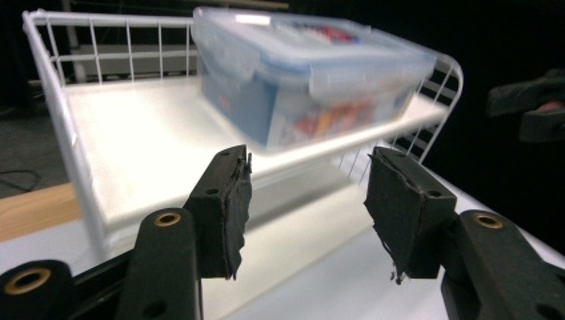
nearer the camera? the box at (313,74) or point (392,180)
Answer: point (392,180)
depth of point (121,267)
Answer in m.
Answer: 0.063 meters
Tell me if point (1,138) is nearer to the camera than 2.3 meters.
Answer: yes
Work out how far point (363,60) is from point (392,180). Answer in m.
Answer: 0.149 meters
Roughly how far is point (1,138) from the box at (313,74) in the actual scene? Answer in m.
Answer: 1.881 meters
need distance point (353,286) to point (505,227)
Answer in m.
Answer: 0.328 meters
what is distance of point (505,227) to the camera
Answer in m.
Answer: 0.065 meters
